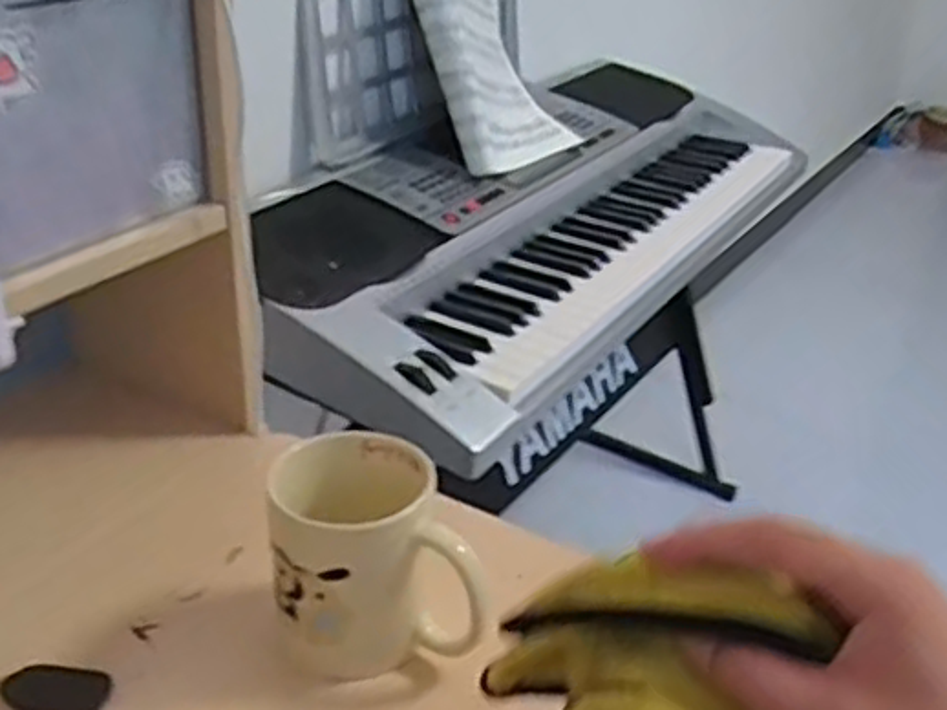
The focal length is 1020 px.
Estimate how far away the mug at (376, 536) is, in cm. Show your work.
Edge pixels: (368, 431), (368, 678)
Real size ≈ 12.5 cm
Size in pixels = 678 − 431 = 247 px
Distance = focal length × real size / size in pixels = 1020 × 12.5 / 247 = 51.6 cm
